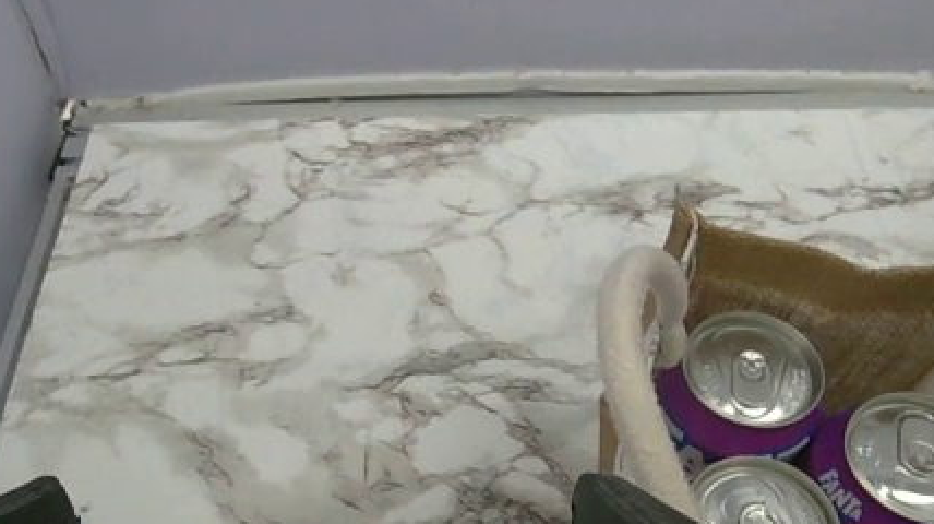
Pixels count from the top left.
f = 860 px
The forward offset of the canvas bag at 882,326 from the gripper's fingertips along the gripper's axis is 0.153 m.
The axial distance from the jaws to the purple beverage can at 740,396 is 0.127 m.
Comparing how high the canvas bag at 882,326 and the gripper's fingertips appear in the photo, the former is higher.
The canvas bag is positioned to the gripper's right.
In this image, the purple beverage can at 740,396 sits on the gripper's right.
